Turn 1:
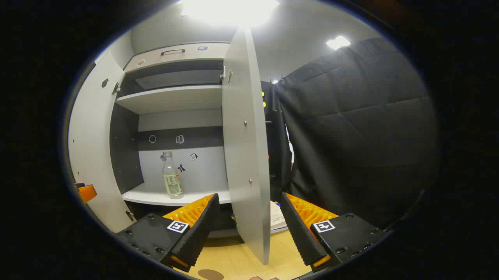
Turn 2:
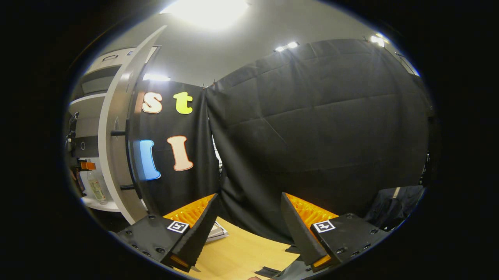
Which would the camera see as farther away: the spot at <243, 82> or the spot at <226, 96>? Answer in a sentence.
That's the spot at <226, 96>.
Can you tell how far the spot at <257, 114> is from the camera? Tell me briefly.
79.9cm.
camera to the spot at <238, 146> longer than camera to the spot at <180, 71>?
No.
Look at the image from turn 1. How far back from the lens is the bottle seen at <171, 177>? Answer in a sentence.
The camera is 38.0cm from the bottle seen at <171, 177>.
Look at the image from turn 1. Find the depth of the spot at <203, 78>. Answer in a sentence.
The camera is 55.0cm from the spot at <203, 78>.
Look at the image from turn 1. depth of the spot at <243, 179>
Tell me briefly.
Roughly 22.4cm.
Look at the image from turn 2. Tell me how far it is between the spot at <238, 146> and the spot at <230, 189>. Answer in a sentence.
It's about 48.4cm.
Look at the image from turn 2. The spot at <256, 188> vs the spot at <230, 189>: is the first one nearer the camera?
Yes.
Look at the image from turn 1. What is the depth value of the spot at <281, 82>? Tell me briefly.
Maybe 120.0cm.
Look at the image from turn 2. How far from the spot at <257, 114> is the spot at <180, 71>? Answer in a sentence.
It comes to 156.3cm.
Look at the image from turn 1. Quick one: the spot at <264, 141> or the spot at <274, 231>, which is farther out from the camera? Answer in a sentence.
The spot at <274, 231> is more distant.
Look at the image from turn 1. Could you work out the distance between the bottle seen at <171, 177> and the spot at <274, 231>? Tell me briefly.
approx 59.7cm
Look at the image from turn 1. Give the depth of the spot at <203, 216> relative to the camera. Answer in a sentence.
I'd say 8.7cm.
